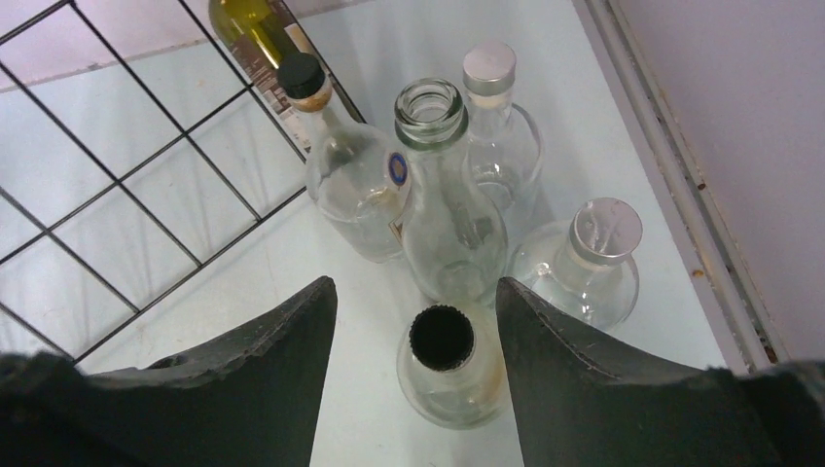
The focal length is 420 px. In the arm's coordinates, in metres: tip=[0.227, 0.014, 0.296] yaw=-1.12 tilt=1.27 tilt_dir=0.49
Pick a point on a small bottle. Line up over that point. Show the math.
Small bottle: at (450, 359)
Going straight down, the gripper lands at: (430, 308)
Gap right in the image ≈ 0.008 m
Gap up in the image ≈ -0.022 m
Image right, in the arm's axes = (cos(yaw), sin(yaw)) = (cos(-1.12), sin(-1.12)) = (0.436, -0.900)
Image up, in the arm's axes = (-sin(yaw), cos(yaw)) = (0.900, 0.436)
Move = gap right · image right + gap up · image up = 0.008 · (0.436, -0.900) + (-0.022) · (0.900, 0.436) = (-0.016, -0.017) m
Target = tip + move = (0.227, 0.014) + (-0.016, -0.017) = (0.211, -0.003) m
Distance to move = √((-0.016)² + (-0.017)²) = 0.023 m
Lined up before the move (within 0.02 m)? 0.023 ≥ 0.02, so no
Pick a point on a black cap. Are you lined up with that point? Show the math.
Black cap: at (302, 77)
Going straight down, the gripper lands at: (430, 308)
Gap right in the image ≈ -0.074 m
Gap up in the image ≈ 0.141 m
Image right, in the arm's axes = (cos(yaw), sin(yaw)) = (cos(-1.12), sin(-1.12)) = (0.436, -0.900)
Image up, in the arm's axes = (-sin(yaw), cos(yaw)) = (0.900, 0.436)
Move = gap right · image right + gap up · image up = -0.074 · (0.436, -0.900) + 0.141 · (0.900, 0.436) = (0.095, 0.128) m
Target = tip + move = (0.227, 0.014) + (0.095, 0.128) = (0.322, 0.142) m
Distance to move = √(0.095² + 0.128²) = 0.159 m
Lined up (within 0.02 m)? 0.159 ≥ 0.02, so no
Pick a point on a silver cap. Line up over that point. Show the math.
Silver cap: at (490, 57)
Going straight down, the gripper lands at: (430, 308)
Gap right in the image ≈ 0.039 m
Gap up in the image ≈ 0.159 m
Image right, in the arm's axes = (cos(yaw), sin(yaw)) = (cos(-1.12), sin(-1.12)) = (0.436, -0.900)
Image up, in the arm's axes = (-sin(yaw), cos(yaw)) = (0.900, 0.436)
Move = gap right · image right + gap up · image up = 0.039 · (0.436, -0.900) + 0.159 · (0.900, 0.436) = (0.160, 0.034) m
Target = tip + move = (0.227, 0.014) + (0.160, 0.034) = (0.387, 0.048) m
Distance to move = √(0.160² + 0.034²) = 0.164 m
Lined up before the move (within 0.02 m)? 0.164 ≥ 0.02, so no
